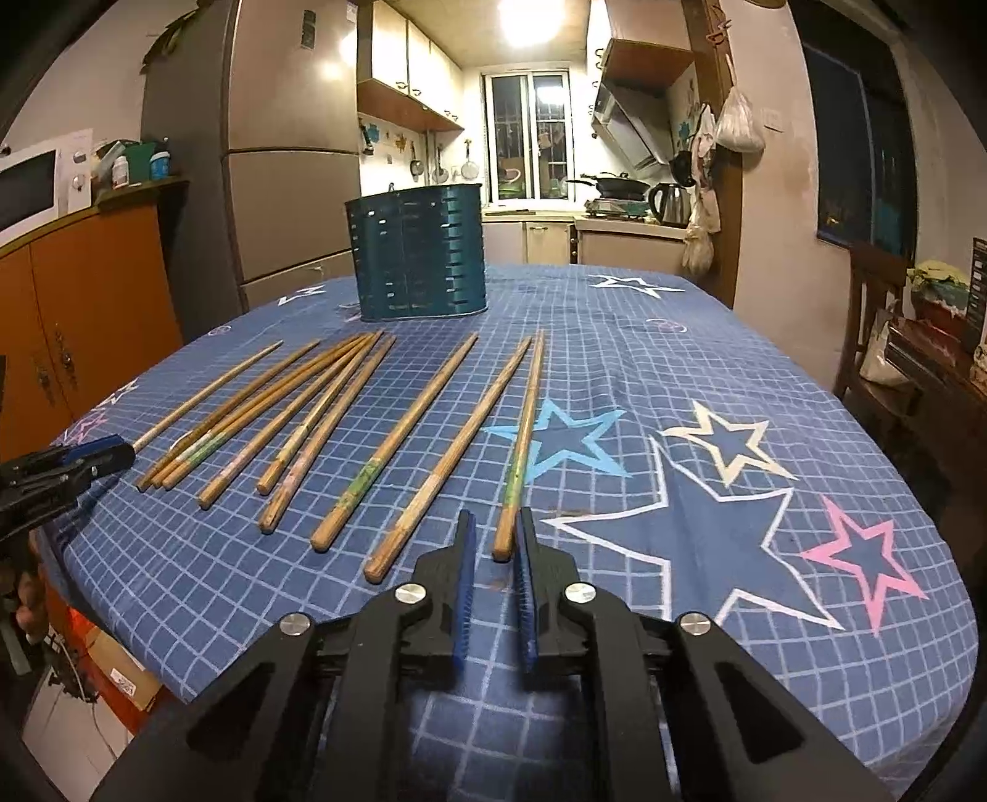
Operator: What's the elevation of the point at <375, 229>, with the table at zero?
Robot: 10.1 cm
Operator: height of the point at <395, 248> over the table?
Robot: 7.8 cm
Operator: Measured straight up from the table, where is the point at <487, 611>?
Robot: 0.0 cm
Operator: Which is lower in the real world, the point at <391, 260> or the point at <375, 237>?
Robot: The point at <391, 260>
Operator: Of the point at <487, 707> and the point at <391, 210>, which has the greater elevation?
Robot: The point at <391, 210>
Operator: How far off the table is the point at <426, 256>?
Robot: 6.6 cm
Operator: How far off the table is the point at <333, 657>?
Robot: 3.6 cm
